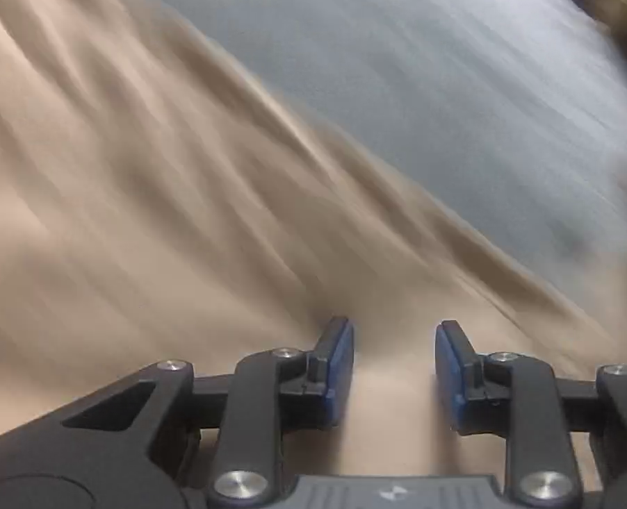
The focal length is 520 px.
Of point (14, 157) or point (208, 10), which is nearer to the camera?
point (14, 157)

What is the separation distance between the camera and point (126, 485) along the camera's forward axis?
0.194 ft

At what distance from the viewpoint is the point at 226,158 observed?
13.8cm

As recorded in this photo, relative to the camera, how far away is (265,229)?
0.13 meters

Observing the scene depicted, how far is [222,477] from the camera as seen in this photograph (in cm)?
6.3

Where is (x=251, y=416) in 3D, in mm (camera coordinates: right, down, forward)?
(-10, 25, 78)

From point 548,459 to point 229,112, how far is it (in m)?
0.13

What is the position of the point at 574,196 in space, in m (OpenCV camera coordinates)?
(0.131, -0.030, 0.236)

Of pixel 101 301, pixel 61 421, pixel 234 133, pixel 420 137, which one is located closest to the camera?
pixel 61 421

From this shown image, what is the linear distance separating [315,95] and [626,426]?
150 mm

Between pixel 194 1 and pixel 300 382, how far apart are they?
0.16 meters

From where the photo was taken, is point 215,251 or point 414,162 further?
point 414,162

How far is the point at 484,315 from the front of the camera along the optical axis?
0.14m

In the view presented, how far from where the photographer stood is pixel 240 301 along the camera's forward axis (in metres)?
0.12

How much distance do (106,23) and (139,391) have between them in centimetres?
12.6

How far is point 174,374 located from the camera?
0.295ft

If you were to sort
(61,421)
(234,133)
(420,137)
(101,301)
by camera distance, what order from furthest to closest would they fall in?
(420,137)
(234,133)
(101,301)
(61,421)

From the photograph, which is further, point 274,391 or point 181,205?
point 181,205

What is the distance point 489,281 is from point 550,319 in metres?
0.02

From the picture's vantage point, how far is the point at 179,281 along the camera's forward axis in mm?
112

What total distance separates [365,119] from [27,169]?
12.1 centimetres

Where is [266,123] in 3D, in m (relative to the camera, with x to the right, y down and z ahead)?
(-0.015, -0.039, 0.152)

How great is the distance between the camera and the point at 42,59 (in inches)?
5.08
